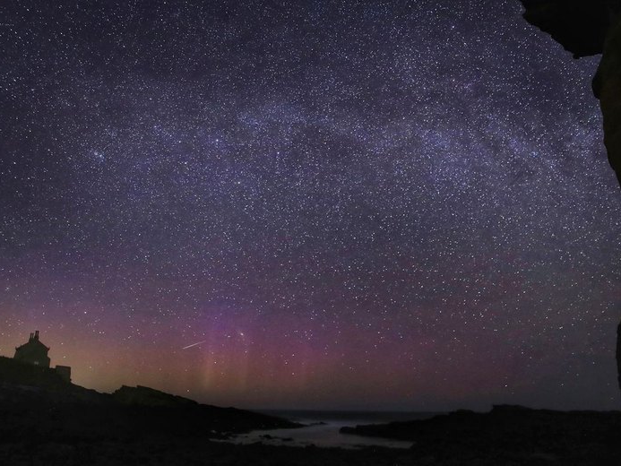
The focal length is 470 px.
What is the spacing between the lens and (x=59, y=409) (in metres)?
30.8

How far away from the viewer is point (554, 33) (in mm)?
21107

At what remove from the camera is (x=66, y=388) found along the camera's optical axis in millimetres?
41254

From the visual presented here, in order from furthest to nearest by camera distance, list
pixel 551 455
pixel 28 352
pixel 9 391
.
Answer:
pixel 28 352 > pixel 9 391 > pixel 551 455

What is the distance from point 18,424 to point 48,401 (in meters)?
11.1

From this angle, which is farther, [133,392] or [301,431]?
[301,431]

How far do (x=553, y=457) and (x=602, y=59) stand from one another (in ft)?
52.1

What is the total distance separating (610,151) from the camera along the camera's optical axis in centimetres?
1562

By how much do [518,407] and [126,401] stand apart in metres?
42.1

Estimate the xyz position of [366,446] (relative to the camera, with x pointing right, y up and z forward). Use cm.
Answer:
(398, -1512, 3298)

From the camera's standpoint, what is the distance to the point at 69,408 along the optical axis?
105 ft

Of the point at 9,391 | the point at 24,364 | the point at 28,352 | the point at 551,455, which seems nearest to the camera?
the point at 551,455

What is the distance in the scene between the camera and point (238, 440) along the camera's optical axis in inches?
1417

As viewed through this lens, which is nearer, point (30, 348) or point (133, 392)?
point (133, 392)

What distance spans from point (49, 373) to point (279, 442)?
2474cm

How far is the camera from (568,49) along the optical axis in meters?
21.6

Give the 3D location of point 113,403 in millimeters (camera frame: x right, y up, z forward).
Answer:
(-17742, -15347, 41885)

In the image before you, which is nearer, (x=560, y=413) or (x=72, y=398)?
(x=72, y=398)

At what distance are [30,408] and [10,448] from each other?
1246 cm

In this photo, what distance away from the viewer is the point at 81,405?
115 ft

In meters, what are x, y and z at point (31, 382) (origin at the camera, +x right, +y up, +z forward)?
(-23.63, -12.64, 39.47)

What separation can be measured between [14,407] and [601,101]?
33.6m

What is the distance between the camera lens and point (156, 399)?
161 feet
